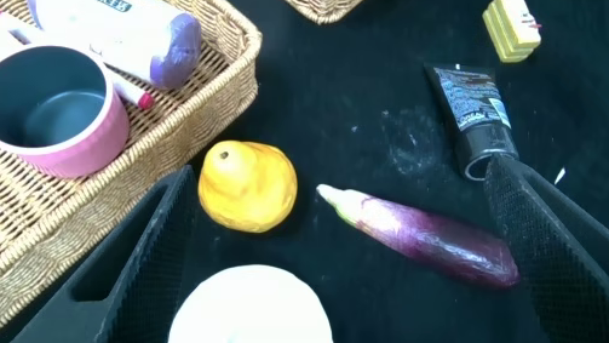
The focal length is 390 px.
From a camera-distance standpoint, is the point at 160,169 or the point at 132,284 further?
the point at 160,169

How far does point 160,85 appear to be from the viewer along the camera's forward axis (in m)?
0.315

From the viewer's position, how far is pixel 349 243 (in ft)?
1.044

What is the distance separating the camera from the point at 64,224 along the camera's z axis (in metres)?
0.242

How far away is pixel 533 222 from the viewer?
0.312 feet

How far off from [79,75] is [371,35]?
0.271 meters

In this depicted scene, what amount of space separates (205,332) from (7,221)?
0.561ft

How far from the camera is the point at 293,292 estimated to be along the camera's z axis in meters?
0.265

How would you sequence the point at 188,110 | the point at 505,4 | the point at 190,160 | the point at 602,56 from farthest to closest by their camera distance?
the point at 602,56 → the point at 505,4 → the point at 190,160 → the point at 188,110

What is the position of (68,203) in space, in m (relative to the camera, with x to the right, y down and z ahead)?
(-0.142, 0.019, 0.236)

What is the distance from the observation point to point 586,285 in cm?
7.7

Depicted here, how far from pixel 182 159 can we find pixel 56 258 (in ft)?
0.368

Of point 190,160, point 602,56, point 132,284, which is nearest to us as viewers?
point 132,284

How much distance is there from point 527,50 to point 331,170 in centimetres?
24.7

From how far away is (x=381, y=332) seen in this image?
0.961ft

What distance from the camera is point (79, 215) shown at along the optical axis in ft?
0.812

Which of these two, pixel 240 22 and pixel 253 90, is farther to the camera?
pixel 253 90

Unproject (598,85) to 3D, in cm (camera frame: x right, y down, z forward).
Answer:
(31.9, -9.3, 42.0)

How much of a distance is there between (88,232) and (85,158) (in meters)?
0.052

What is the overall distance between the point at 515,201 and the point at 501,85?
34.9 cm

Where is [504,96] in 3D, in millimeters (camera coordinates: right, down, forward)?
(205, -77, 399)

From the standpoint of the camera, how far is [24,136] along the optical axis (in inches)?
11.85

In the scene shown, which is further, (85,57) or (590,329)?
(85,57)
